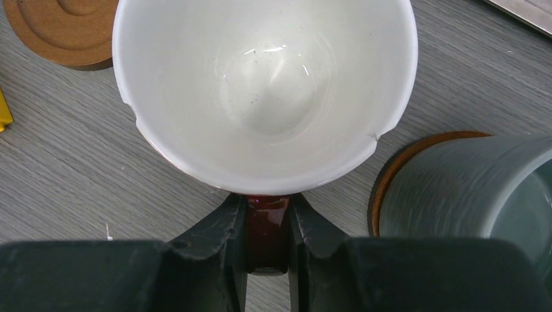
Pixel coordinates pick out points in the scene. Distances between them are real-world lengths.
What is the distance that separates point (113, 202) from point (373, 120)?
179mm

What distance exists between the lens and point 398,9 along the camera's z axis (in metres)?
0.105

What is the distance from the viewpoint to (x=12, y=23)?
19.7 centimetres

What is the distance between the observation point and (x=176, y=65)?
123mm

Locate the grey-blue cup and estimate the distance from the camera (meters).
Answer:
[478, 201], 0.099 meters

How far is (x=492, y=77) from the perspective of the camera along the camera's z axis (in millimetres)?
187

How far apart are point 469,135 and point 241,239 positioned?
160mm

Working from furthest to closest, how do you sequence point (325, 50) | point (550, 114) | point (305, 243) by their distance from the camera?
point (550, 114) → point (325, 50) → point (305, 243)

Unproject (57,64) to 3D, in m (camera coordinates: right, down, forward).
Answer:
(-0.154, -0.065, 0.204)

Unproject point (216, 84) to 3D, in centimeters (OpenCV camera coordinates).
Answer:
(-2.9, -3.4, 14.2)

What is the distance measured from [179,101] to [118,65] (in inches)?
1.02

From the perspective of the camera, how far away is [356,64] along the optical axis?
0.411 ft

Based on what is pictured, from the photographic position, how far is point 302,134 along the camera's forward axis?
0.139 m

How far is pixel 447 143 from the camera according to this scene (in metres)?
0.165

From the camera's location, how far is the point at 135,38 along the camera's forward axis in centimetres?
10.8

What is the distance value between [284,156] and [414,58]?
0.062 m

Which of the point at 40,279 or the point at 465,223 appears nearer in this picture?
the point at 40,279
